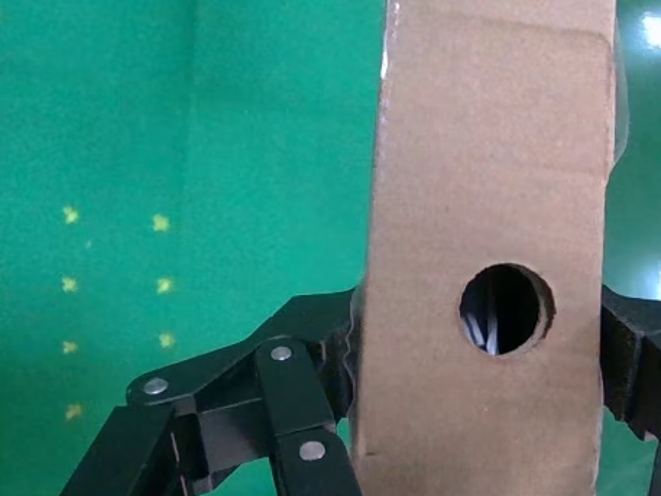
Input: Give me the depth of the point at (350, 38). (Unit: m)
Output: About 0.663 m
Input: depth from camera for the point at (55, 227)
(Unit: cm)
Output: About 57.8 cm
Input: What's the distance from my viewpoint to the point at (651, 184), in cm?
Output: About 67.8 cm
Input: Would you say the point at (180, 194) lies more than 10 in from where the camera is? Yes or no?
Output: Yes
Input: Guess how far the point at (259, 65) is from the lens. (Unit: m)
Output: About 0.640 m
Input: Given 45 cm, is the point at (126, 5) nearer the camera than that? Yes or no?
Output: No
